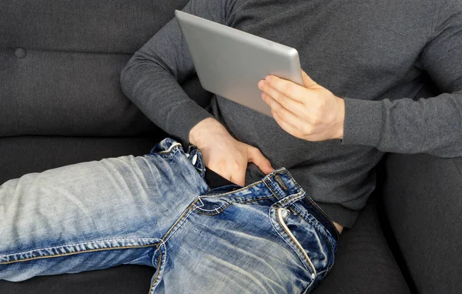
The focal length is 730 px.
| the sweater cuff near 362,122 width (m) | 0.072 |
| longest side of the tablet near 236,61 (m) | 0.241 |
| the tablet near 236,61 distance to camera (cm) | 120.1 |
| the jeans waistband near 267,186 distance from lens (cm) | 127.3 |
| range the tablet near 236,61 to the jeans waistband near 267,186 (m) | 0.229 |
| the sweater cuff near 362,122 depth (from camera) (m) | 1.198 |
